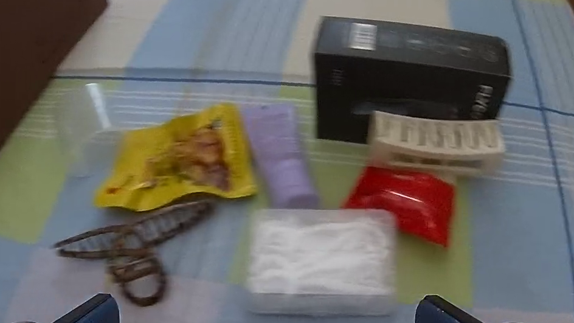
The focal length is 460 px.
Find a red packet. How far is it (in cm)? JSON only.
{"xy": [409, 201], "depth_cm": 25.8}
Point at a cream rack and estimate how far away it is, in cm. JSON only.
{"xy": [436, 140], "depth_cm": 26.5}
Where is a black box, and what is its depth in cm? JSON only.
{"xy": [409, 79], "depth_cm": 26.4}
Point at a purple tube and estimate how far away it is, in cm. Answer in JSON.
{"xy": [281, 159], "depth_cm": 28.8}
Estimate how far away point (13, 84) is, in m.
0.352
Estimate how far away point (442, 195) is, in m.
0.265
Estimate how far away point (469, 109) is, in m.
0.269
